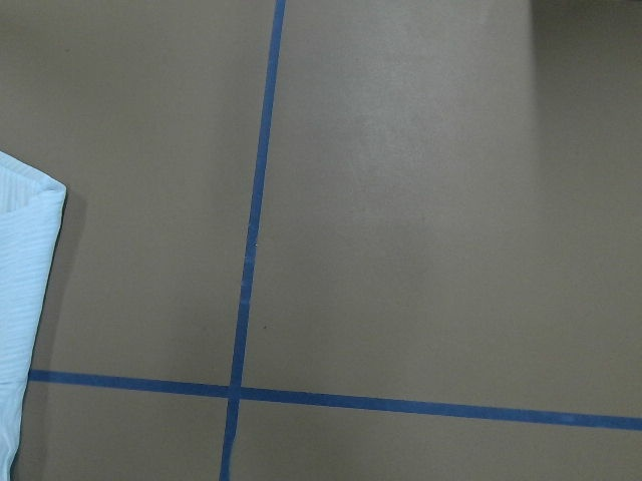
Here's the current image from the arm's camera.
### Along the viewing direction, how far away is pixel (x=39, y=403)? Give it in millimetres. Leave out the unit.
407

### i need the depth for pixel (x=148, y=260)
Give it in millimetres. Leave out the unit.
429

### Pixel (x=337, y=335) — depth? Give it in millimetres. Leave out the unit.
406

### Compute the norm of the vector from pixel (x=71, y=353) to pixel (x=39, y=403). Give it in millimetres. Leave out the unit.
50

### Find the distance between pixel (x=171, y=456) and the camera. Give it in millimetres. Leave out the unit.
392

### camera to pixel (x=71, y=353) distance pls
Give it in millimetres. Leave out the unit.
415

